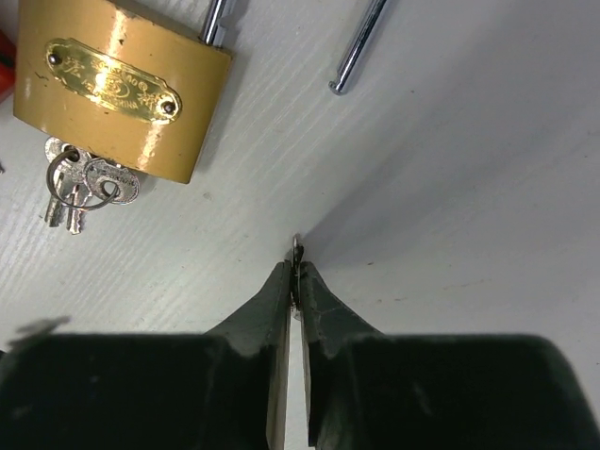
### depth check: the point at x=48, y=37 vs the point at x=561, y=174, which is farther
point at x=561, y=174

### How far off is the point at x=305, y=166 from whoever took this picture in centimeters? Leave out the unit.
13.2

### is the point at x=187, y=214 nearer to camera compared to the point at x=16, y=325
Yes.

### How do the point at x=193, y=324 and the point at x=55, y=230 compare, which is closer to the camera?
point at x=55, y=230

